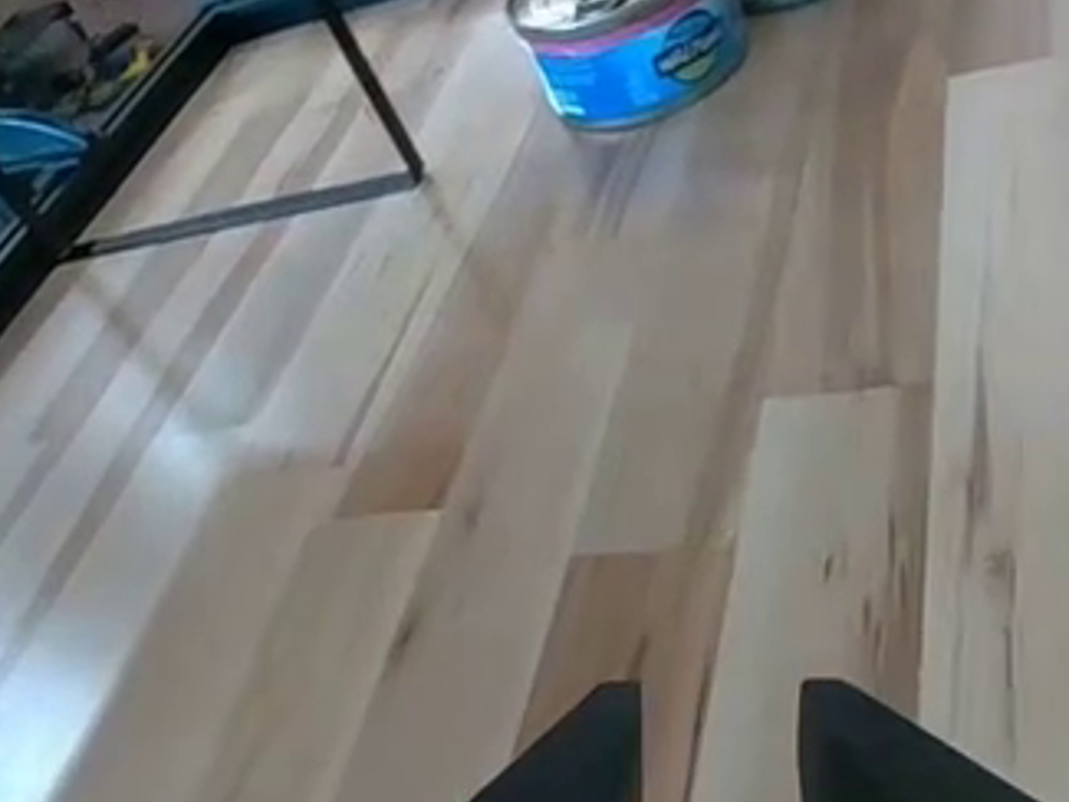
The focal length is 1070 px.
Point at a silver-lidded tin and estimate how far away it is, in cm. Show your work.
Location: (623, 11)
Edge pixels: (524, 37), (745, 37)
Size in the image = 745 - 524 = 221 px
Physical size ≈ 8.1 cm
Depth = focal length * physical size / size in the image = 1070 * 8.1 / 221 = 39.2 cm
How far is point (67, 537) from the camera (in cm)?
35.4
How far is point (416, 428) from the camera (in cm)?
32.7
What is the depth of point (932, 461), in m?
0.249
